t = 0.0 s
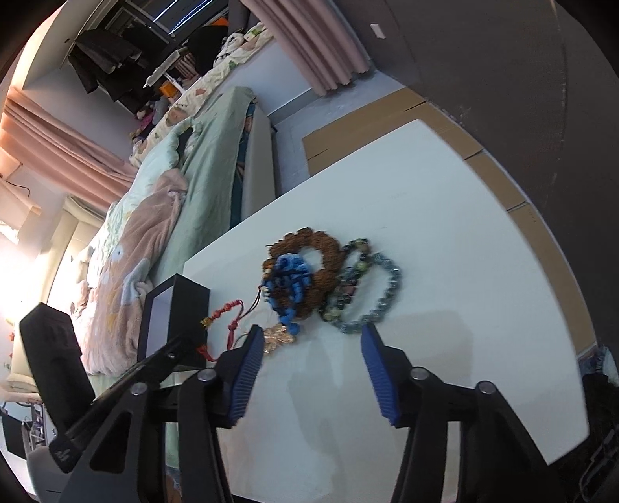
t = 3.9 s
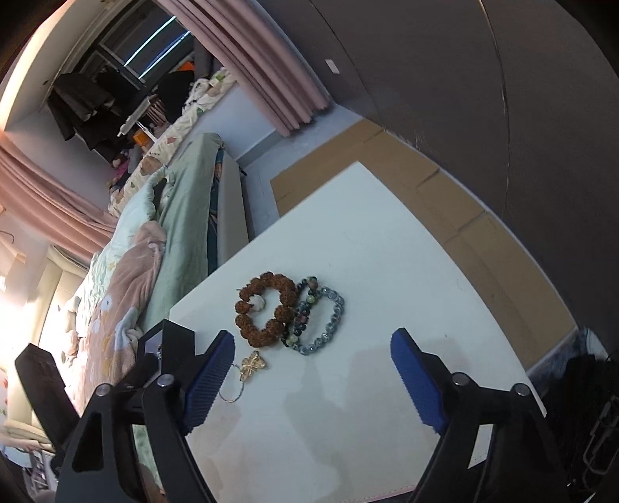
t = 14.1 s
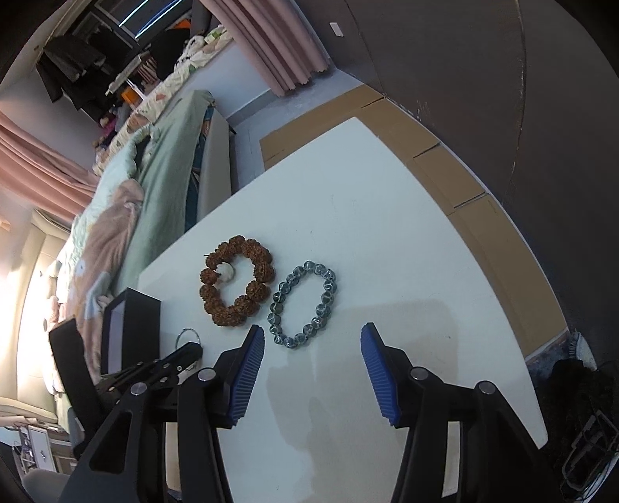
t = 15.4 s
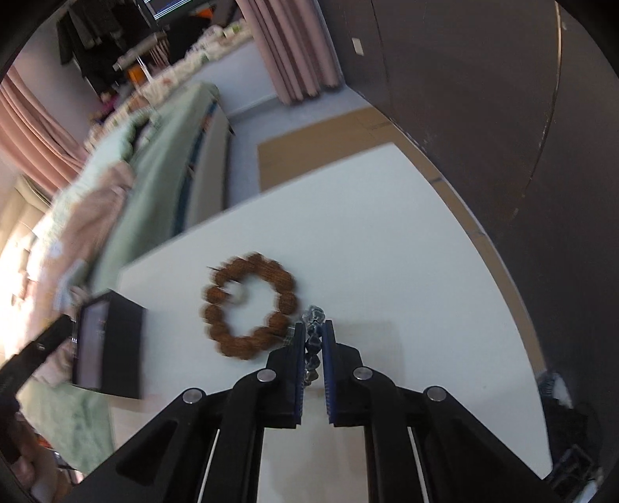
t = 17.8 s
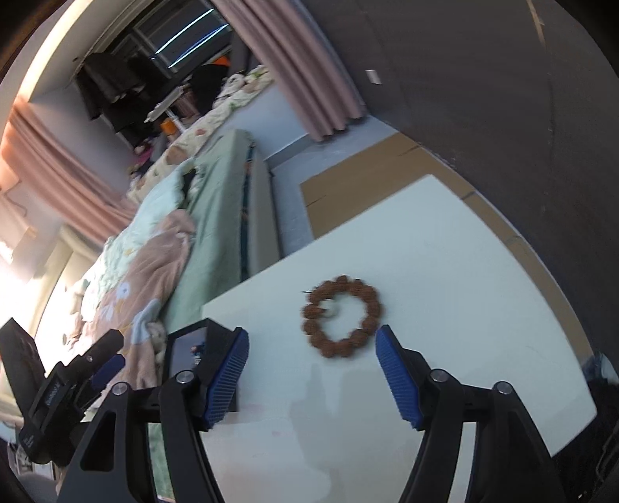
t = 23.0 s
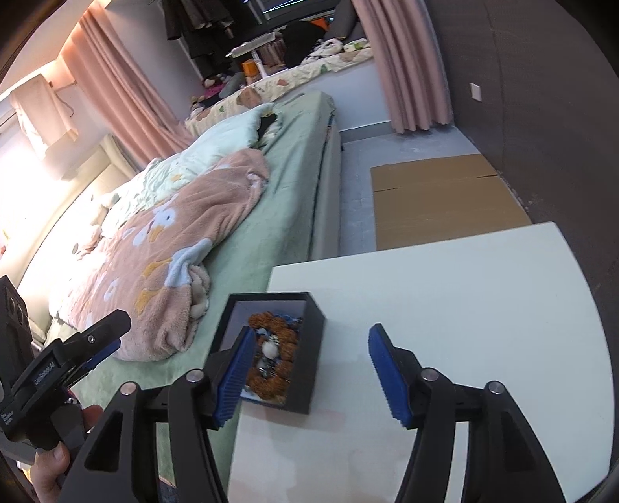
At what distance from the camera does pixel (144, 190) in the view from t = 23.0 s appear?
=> approximately 981 mm
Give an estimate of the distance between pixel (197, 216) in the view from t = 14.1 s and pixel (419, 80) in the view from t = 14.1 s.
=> approximately 844 mm
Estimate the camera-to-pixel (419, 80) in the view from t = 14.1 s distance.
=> approximately 588 mm
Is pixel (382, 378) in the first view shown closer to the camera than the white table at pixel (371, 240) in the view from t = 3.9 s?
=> yes
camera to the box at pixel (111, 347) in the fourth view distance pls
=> approximately 175 mm
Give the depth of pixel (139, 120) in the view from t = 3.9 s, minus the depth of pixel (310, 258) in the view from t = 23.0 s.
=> 782 mm
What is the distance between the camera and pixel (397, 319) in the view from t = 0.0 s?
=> approximately 172 mm
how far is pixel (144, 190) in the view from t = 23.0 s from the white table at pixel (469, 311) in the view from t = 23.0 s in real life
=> approximately 1312 mm
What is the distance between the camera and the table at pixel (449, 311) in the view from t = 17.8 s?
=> approximately 199 mm
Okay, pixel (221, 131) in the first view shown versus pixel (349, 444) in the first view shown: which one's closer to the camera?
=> pixel (349, 444) in the first view shown
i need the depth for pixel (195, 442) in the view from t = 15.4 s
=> approximately 46 mm
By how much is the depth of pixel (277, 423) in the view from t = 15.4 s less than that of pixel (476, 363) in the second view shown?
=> 73 mm
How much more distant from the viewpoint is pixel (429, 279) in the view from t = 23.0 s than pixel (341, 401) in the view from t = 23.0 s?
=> approximately 52 mm
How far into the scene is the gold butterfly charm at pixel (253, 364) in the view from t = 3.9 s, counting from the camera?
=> approximately 249 mm
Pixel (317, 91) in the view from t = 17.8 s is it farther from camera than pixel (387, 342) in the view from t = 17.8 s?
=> yes
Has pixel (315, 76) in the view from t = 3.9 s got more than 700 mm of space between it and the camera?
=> yes
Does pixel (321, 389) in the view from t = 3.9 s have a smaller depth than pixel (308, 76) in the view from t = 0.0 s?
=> yes
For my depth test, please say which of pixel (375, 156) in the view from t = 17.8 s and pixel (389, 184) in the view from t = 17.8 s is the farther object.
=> pixel (375, 156) in the view from t = 17.8 s
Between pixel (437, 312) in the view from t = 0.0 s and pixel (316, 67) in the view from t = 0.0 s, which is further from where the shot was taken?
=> pixel (316, 67) in the view from t = 0.0 s
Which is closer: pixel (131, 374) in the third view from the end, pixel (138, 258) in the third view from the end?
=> pixel (131, 374) in the third view from the end
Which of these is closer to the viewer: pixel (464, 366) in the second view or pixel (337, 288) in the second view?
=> pixel (464, 366) in the second view
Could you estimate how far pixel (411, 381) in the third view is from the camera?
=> approximately 69 mm
